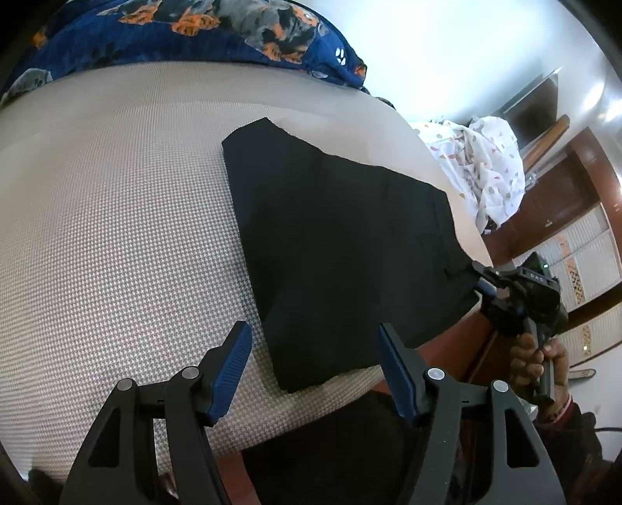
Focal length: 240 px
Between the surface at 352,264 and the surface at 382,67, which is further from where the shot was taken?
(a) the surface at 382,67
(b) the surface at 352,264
a
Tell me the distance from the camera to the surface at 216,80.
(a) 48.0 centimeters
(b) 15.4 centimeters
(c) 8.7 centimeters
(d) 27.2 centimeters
d
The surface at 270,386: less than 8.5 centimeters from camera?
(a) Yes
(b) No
b
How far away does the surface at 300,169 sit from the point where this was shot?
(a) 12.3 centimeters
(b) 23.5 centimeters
b
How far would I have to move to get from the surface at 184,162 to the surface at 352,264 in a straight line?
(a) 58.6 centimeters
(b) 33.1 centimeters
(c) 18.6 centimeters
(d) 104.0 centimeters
c
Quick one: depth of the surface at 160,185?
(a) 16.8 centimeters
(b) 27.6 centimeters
a
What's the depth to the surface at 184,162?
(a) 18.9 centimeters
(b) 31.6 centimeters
a
